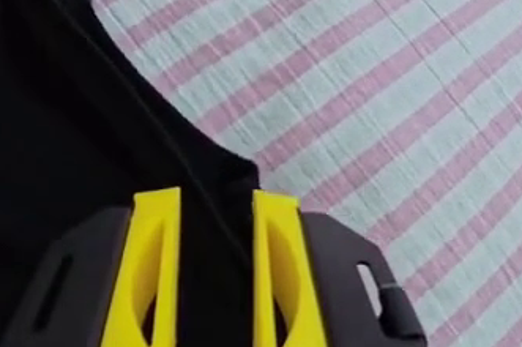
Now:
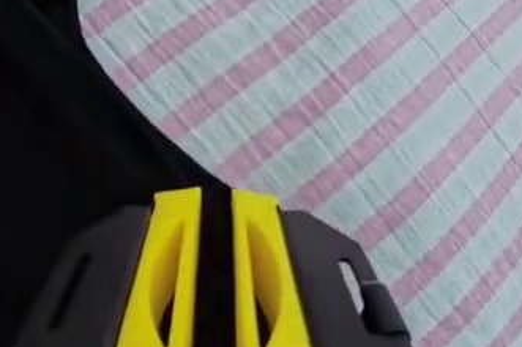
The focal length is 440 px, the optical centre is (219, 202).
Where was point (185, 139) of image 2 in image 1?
[173, 95]
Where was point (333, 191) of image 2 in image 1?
[299, 148]
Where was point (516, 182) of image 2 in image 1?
[483, 154]
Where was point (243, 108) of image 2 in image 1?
[224, 71]
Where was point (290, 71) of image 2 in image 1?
[267, 43]
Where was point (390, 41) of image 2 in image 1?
[360, 22]
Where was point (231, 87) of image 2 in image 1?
[214, 54]
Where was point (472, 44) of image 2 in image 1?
[441, 29]
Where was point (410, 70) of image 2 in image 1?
[379, 47]
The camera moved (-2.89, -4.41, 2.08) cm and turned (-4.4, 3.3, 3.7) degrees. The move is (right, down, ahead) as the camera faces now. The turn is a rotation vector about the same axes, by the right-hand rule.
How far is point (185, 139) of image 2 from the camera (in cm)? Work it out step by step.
Match in image 1: (173, 95)
Lens distortion: small
With the camera's turn undone = (173, 95) rotated by (4.4, -3.3, -3.7) degrees = (138, 62)
Parallax in y = 62 - 139 = -77 px
Pixels from centre = 62 - 202 = -140 px
Depth = (focal length · move down - pixels from centre · move ahead) / parallax = (440 · (-4.41) - (-140) · 2.08) / (-77) = (-1940.4 - (-291.2)) / (-77) = -1649.2 / (-77) = 21.4 cm
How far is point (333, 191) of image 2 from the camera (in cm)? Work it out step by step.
Match in image 1: (299, 148)
Lens distortion: small
With the camera's turn undone = (299, 148) rotated by (4.4, -3.3, -3.7) degrees = (269, 110)
Parallax in y = 110 - 191 = -81 px
Pixels from centre = 110 - 202 = -92 px
Depth = (focal length · move down - pixels from centre · move ahead) / parallax = (440 · (-4.41) - (-92) · 2.08) / (-81) = (-1940.4 - (-191.36)) / (-81) = -1749.04 / (-81) = 21.6 cm
